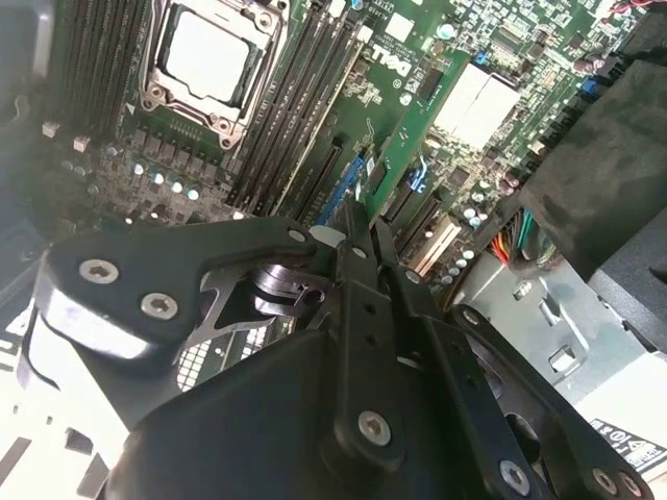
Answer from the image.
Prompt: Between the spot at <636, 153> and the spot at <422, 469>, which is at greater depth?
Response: The farther one is the spot at <636, 153>.

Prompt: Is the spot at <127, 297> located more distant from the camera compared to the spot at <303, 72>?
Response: Nope.

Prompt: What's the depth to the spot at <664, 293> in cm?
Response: Its depth is about 17.1 centimetres.

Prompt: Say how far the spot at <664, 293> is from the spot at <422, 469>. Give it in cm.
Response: My estimate is 16.1 centimetres.

